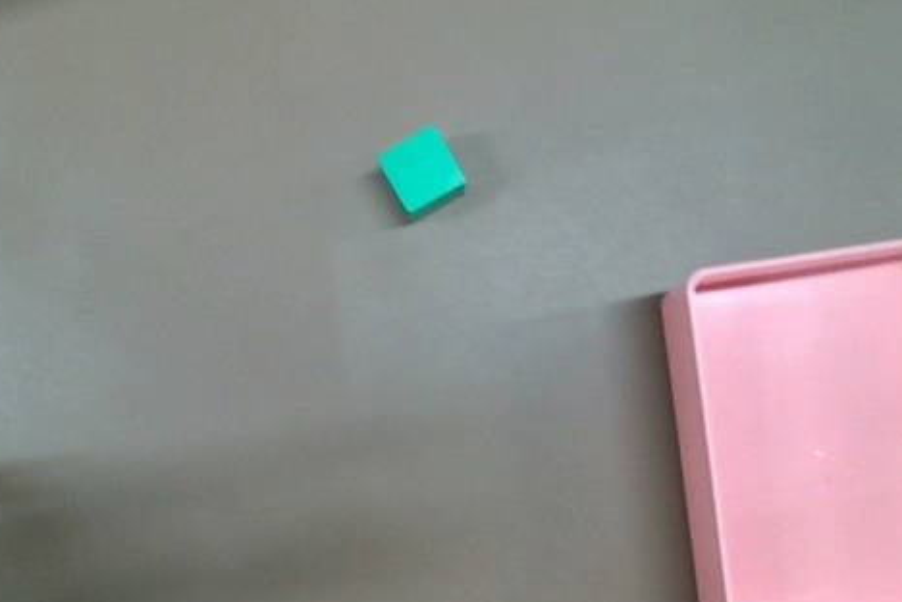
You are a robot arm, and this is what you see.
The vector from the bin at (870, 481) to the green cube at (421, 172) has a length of 0.439 m.
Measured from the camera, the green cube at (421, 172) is 0.551 m away.
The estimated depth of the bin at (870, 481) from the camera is 0.606 m.
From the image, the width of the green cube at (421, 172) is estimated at 0.052 m.
